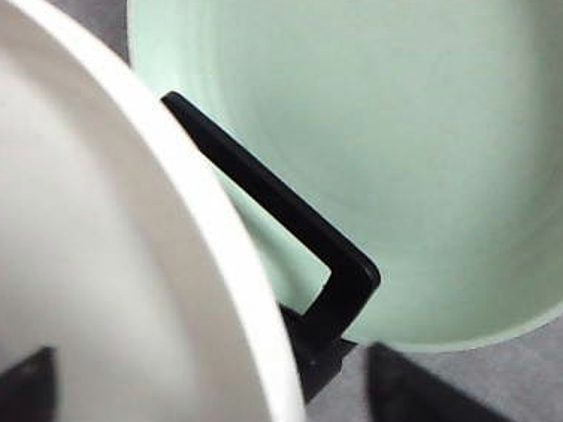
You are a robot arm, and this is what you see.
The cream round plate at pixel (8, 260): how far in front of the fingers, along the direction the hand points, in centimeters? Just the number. 5.9
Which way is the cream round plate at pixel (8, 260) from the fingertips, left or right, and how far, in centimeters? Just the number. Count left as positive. +5.6
